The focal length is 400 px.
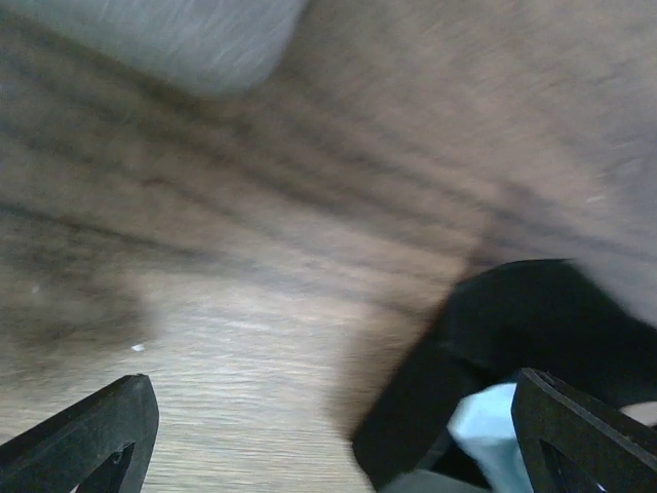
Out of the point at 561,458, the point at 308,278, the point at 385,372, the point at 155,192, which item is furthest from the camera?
the point at 385,372

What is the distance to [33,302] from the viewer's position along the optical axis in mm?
98

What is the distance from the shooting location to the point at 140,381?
8.8 centimetres

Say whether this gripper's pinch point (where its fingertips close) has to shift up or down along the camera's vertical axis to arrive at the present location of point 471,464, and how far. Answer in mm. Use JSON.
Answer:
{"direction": "down", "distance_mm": 42}

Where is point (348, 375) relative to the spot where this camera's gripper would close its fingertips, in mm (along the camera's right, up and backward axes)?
(5, -10, -47)

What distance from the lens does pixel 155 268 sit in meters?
0.106

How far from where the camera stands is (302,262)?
12.1 centimetres

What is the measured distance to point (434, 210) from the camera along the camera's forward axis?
13.3 cm

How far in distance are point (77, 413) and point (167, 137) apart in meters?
0.063

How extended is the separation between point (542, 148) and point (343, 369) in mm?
105

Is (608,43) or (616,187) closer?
(608,43)

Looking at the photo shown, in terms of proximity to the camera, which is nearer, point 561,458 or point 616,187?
point 561,458

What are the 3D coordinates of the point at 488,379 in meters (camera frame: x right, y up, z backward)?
(0.060, -0.050, -0.154)

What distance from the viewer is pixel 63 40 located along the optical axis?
0.084 metres

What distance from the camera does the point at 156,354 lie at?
11.4 centimetres

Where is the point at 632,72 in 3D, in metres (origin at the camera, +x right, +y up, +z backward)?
(0.111, 0.065, -0.146)

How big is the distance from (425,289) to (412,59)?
0.245 ft

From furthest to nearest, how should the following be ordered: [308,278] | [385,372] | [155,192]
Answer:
[385,372] → [308,278] → [155,192]

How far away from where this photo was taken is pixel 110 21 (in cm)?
5.9

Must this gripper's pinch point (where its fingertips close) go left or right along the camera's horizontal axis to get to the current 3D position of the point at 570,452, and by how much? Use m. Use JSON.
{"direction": "right", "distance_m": 0.043}

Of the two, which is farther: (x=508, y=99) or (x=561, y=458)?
(x=508, y=99)

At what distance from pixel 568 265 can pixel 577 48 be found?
0.074 m

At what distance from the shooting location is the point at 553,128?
0.141 meters

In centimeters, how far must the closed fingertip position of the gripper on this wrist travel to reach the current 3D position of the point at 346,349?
4.3

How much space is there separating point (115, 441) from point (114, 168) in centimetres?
6.0

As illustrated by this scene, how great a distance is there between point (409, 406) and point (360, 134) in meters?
0.090

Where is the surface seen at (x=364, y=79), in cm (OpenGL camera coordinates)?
(0.9, 4.7, -11.1)
